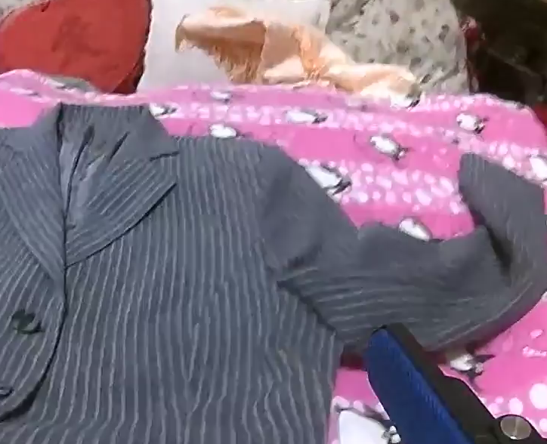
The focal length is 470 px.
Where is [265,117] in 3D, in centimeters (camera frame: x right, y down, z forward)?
(-0.8, -13.0, 58.0)

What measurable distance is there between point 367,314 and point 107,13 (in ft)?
2.954

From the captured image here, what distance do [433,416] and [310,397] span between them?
200 mm

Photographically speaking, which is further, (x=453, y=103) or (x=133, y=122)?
(x=453, y=103)

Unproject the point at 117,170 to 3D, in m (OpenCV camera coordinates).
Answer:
(-0.148, -0.049, 0.428)

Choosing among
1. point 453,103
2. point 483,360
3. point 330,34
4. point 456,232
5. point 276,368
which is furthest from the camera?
point 330,34

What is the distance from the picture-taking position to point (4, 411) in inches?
8.91

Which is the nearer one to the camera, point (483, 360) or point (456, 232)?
point (483, 360)

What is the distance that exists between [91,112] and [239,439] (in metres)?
0.406

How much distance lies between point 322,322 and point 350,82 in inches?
23.60

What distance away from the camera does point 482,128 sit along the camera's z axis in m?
0.653

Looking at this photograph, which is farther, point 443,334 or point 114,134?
point 114,134

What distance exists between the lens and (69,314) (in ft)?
1.030

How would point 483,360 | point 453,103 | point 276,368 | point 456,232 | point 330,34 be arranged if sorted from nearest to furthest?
point 276,368 → point 483,360 → point 456,232 → point 453,103 → point 330,34

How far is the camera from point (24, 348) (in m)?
0.277

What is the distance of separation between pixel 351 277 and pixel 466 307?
10.6 cm

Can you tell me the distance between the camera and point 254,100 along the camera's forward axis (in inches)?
25.35

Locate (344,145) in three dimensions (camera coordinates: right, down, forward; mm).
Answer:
(84, -87, 535)

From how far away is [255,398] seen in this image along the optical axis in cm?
27.1

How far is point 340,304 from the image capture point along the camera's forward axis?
323 mm

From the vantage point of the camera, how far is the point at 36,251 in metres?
0.354

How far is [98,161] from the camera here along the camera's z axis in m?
0.437

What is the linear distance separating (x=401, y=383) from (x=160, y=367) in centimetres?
22.1
